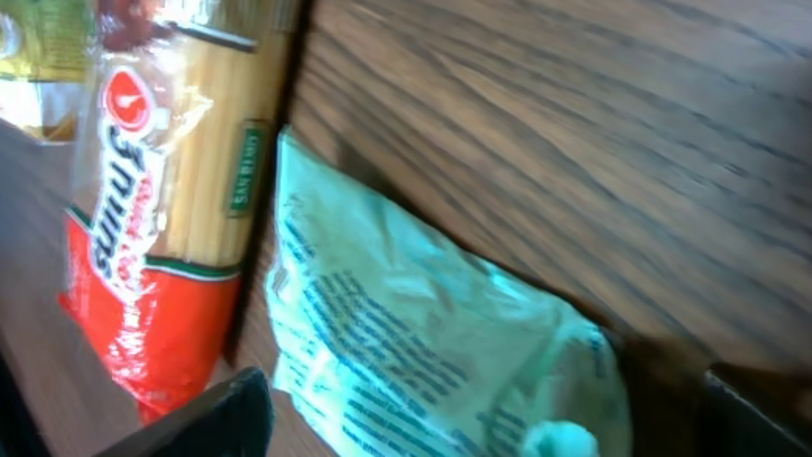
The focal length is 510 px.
lateral correction for the teal packet at (440, 354): Left 0.8 cm
the spaghetti pack at (173, 167) from fingertips, gripper axes: Left 9.2 cm; up 2.1 cm; forward 6.9 cm
